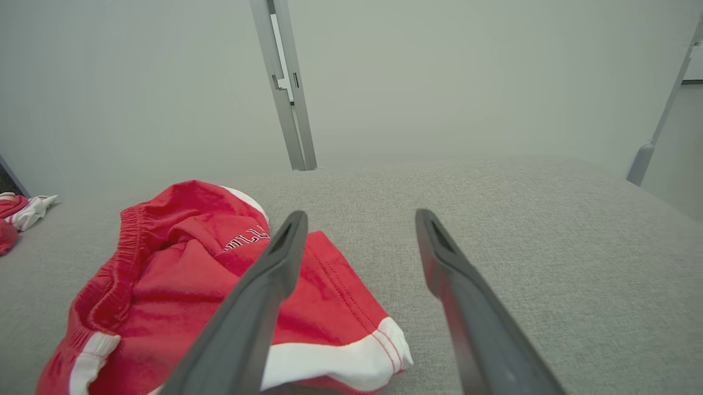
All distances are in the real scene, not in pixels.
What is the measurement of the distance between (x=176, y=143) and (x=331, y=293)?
800 mm

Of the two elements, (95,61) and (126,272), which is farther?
(95,61)

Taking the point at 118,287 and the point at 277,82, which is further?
the point at 277,82

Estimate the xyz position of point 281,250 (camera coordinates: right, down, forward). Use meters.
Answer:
(-0.022, 0.017, 0.086)

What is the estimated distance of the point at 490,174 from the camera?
0.40 meters

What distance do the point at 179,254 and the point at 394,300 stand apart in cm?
20.2

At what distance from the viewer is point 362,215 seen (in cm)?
32.5

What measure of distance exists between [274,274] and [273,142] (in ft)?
2.42

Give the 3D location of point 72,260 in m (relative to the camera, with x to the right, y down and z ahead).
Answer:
(-0.336, 0.078, 0.313)

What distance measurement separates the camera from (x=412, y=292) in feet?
0.75

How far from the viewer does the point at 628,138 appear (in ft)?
2.37

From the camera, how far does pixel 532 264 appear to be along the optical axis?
242mm

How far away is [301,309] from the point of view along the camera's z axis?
18.5 cm

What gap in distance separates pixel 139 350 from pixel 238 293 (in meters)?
0.18

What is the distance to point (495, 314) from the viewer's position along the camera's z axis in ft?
0.21

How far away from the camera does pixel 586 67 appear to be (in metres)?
0.64

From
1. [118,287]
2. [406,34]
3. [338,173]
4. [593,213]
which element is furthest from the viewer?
[406,34]

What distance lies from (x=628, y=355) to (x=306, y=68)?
718 mm

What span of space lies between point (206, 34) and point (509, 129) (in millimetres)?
807

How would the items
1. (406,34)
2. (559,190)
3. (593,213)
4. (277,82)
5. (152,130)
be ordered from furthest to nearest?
(152,130) → (277,82) → (406,34) → (559,190) → (593,213)

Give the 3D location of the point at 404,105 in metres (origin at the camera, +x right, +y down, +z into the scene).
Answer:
(0.139, -0.237, 0.703)

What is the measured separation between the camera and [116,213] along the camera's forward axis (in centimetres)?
40.9

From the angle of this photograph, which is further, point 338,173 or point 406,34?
point 406,34
